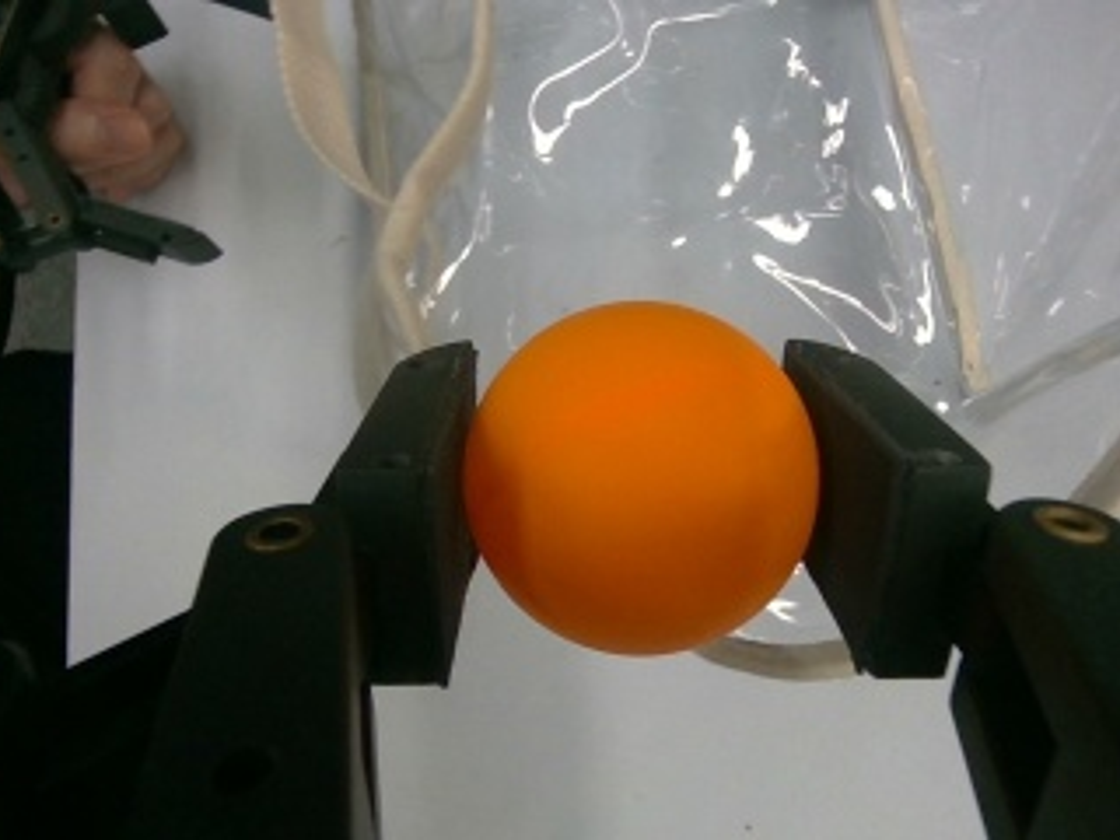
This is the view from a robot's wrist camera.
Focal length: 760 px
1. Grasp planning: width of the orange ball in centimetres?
4.3
